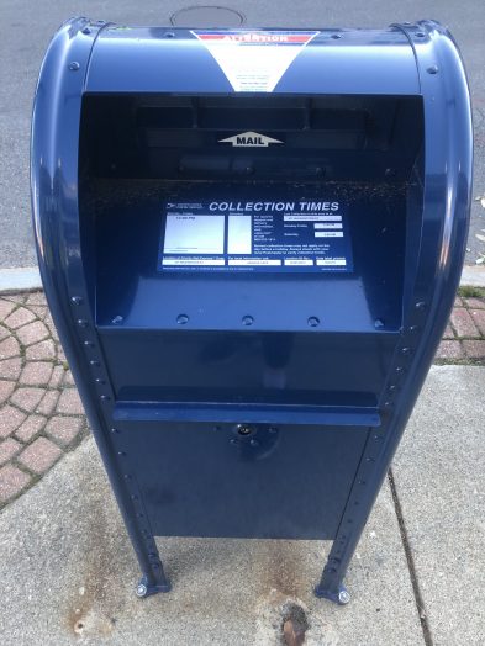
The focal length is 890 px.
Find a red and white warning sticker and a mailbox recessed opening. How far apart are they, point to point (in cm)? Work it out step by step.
Red and white warning sticker: pixel (254, 54), depth ≈ 112.4 cm
Mailbox recessed opening: pixel (242, 174), depth ≈ 123.0 cm
Gap in the image plane ≈ 13.4 cm
Depth gap = 123.0 - 112.4 = 10.6 cm
Straight-line distance = √(gap in the image plane² + depth gap²) = √(13.4² + 10.6²) = 17.1 cm
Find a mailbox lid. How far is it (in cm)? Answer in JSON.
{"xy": [219, 75], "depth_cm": 110.1}
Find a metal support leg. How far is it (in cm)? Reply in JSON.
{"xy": [145, 550], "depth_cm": 157.3}
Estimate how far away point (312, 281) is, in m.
1.170
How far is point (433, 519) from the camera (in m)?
1.794
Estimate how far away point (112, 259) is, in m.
1.176
